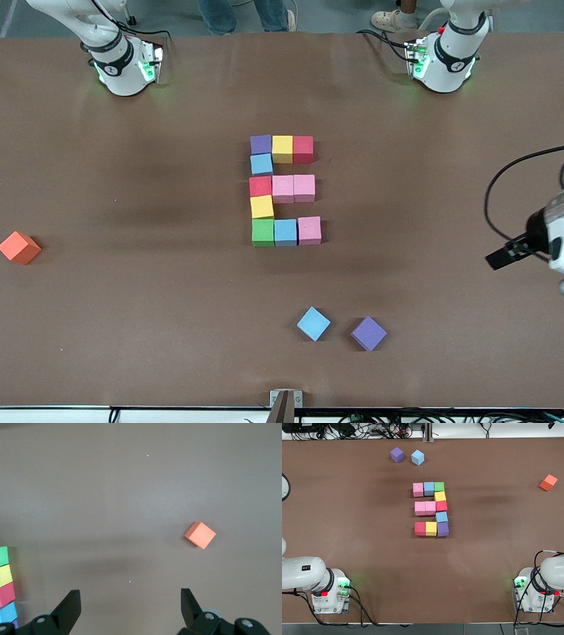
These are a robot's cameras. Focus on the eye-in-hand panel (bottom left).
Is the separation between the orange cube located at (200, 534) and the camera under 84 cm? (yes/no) Yes.
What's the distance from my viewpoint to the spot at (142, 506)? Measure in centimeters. Approx. 57.2 cm.
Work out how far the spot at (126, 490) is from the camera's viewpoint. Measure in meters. Approx. 0.569 m.
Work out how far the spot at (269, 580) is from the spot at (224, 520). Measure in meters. Approx. 0.263 m.
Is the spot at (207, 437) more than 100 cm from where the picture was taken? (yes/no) No.
